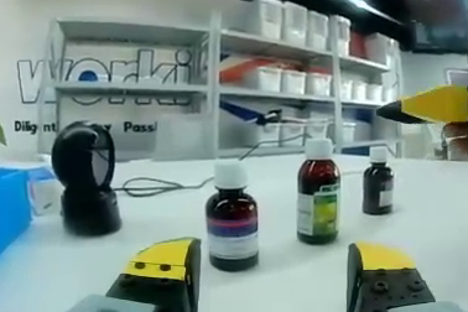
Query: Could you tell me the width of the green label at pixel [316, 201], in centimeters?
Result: 4.4 cm
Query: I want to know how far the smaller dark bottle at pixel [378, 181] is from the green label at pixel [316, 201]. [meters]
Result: 0.137 m
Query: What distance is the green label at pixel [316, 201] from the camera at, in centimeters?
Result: 27.3 cm
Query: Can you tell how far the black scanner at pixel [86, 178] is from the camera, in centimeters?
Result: 25.9 cm
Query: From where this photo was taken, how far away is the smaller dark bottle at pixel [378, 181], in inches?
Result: 14.0 in
